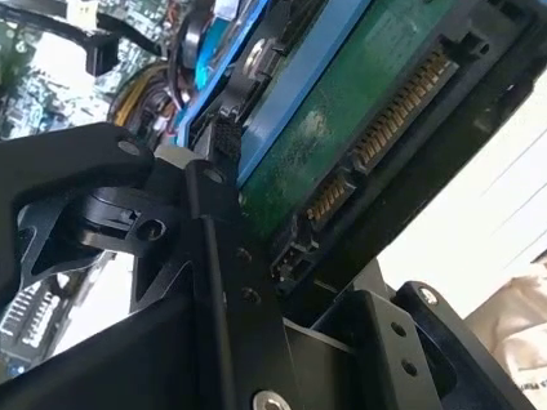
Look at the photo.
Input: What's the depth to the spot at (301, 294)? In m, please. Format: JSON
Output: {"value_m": 0.111}
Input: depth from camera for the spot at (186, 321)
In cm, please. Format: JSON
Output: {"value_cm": 8.0}
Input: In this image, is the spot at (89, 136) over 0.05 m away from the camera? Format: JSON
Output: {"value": true}
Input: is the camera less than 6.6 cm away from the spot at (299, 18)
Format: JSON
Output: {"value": false}
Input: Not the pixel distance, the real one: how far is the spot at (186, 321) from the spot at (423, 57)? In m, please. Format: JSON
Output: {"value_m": 0.061}
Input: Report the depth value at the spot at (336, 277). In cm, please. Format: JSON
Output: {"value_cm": 11.0}
